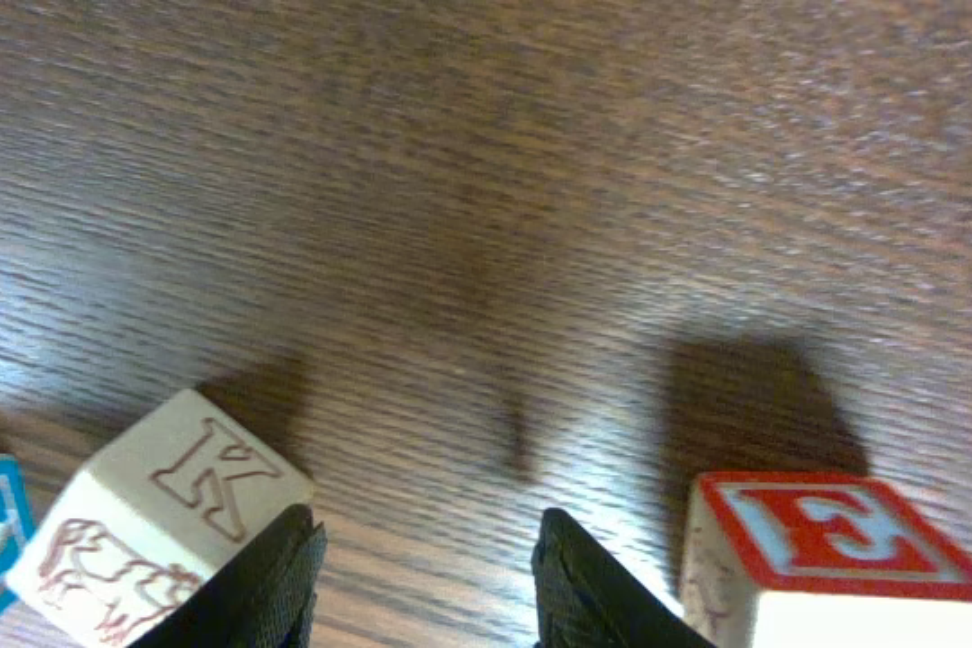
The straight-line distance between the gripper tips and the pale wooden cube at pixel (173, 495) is 0.04 metres.
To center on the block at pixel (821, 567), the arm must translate right.
